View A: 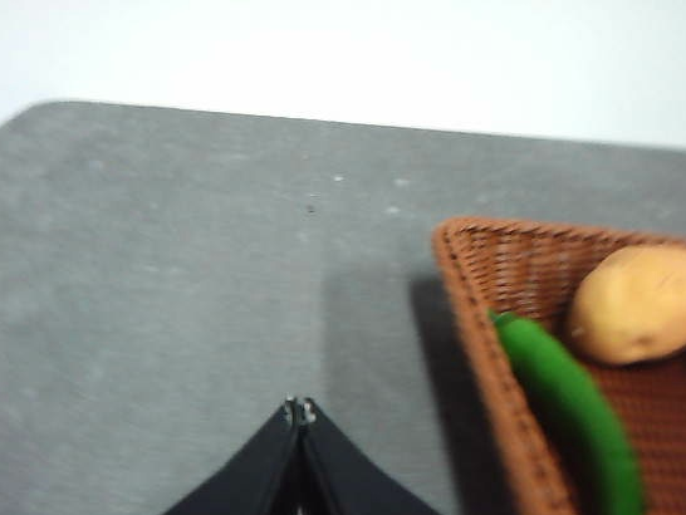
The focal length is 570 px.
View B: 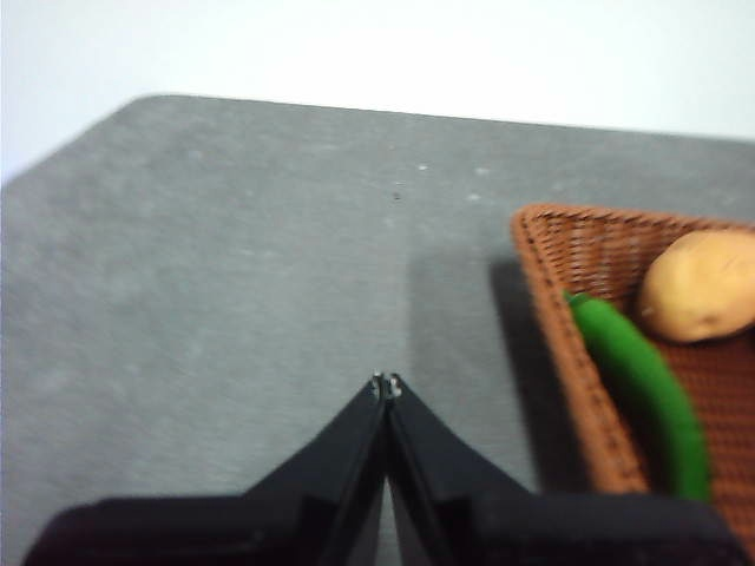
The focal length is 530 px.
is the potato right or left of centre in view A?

right

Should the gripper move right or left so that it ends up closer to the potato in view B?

right

